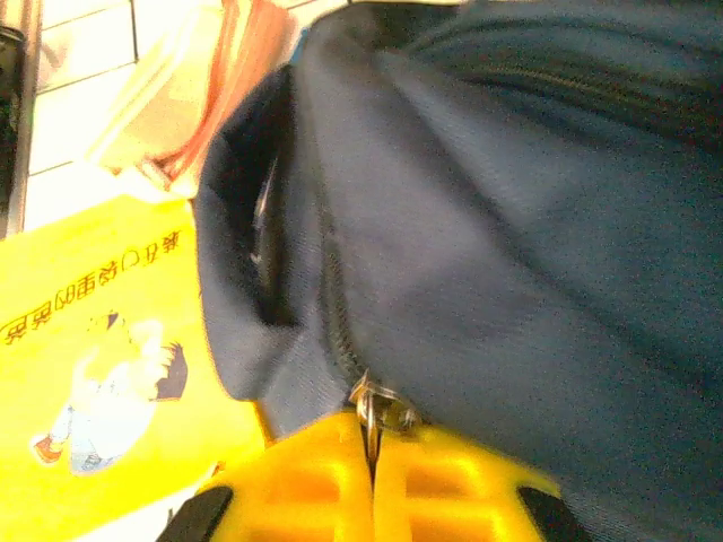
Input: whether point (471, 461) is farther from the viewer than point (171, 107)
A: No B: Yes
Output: A: No
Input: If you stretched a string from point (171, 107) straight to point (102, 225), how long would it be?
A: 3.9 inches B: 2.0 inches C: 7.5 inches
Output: A: 3.9 inches
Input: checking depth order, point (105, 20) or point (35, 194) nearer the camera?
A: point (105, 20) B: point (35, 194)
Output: B: point (35, 194)
